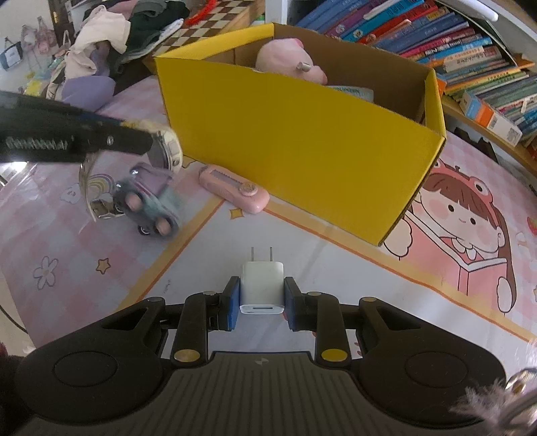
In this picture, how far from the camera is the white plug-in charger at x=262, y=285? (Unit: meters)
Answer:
0.135 meters or so.
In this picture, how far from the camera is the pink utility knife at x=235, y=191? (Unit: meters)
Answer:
0.217 meters or so.
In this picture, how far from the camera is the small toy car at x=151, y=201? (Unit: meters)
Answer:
0.170 meters or so.
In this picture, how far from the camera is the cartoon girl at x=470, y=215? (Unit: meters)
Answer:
0.226 meters or so.
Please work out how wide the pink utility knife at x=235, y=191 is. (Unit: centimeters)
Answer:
Around 2.6 centimeters across.
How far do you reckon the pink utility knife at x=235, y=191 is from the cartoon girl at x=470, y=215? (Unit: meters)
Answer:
Close to 0.279 meters.
